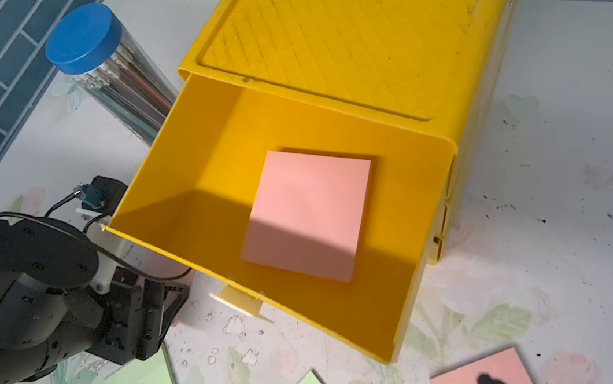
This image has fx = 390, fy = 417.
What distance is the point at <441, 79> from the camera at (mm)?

211

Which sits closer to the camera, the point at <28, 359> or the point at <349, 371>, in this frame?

point at <28, 359>

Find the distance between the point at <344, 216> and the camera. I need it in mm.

254

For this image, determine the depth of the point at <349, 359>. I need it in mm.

378

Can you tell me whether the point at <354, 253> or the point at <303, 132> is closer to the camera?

point at <354, 253>

